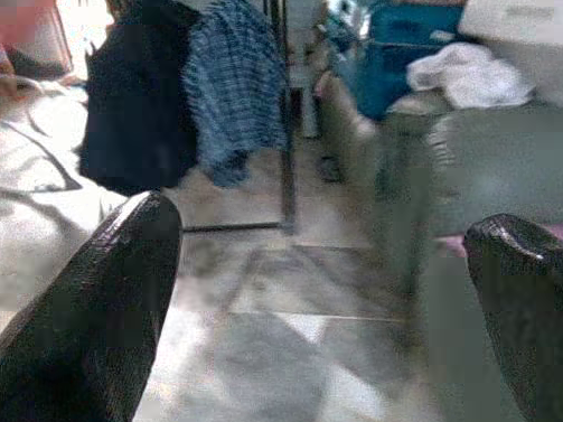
Query: How far does the fabric @ (234, 75) extend at its longest? Use inches. A rough figure will do.
Result: 11
Query: How broad is the fabric @ (234, 75)? Use inches. A rough figure will do.
Result: 7
Query: What's the end-to-end length of the cloth @ (476, 81)? Use inches. A rough figure will do.
Result: 9
Query: At what distance from the camera does the fabric @ (234, 75) appear? Use inches. A rough figure will do.
Result: 32
